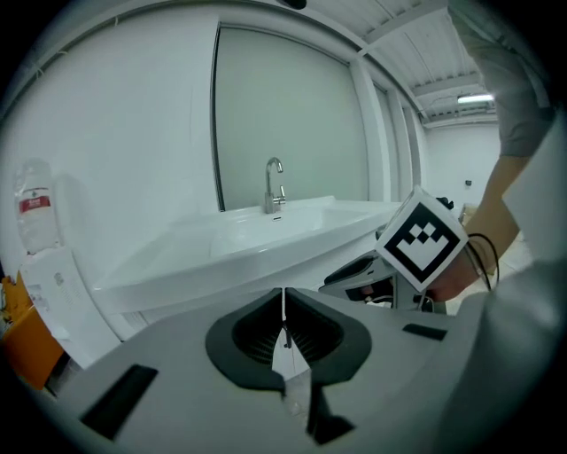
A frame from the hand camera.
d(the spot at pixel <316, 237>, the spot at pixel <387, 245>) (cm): 15.6
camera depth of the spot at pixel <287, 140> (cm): 88.6
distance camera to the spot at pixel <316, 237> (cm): 25.6
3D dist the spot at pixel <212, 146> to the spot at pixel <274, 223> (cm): 58.9
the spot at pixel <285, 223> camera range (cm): 66.8
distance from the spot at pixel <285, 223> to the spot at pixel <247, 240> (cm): 20.7
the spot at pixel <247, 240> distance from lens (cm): 58.8
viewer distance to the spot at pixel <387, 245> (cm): 10.3
